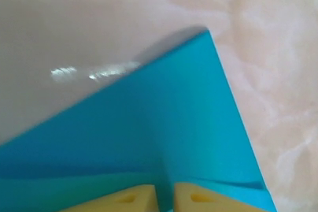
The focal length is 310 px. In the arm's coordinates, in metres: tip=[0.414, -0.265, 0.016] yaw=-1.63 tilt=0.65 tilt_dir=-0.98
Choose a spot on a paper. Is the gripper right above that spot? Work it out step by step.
Paper: pixel (172, 120)
Spot straight below the gripper: (160, 194)
Offset right in the picture ≈ 0.003 m
Offset up in the picture ≈ 0.023 m
Picture right, in the arm's axes = (cos(yaw), sin(yaw)) = (cos(-1.63), sin(-1.63)) = (-0.059, -0.998)
Picture up, in the arm's axes = (-sin(yaw), cos(yaw)) = (0.998, -0.059)
Move = offset right * picture right + offset up * picture up = 0.003 * (-0.059, -0.998) + 0.023 * (0.998, -0.059) = (0.023, -0.004) m
Goal = tip + move = (0.414, -0.265) + (0.023, -0.004) = (0.437, -0.269) m
Distance to move = sqrt(0.023^2 + (-0.004)^2) = 0.023 m
Lined up (within 0.02 m)? 0.023 >= 0.02, so no
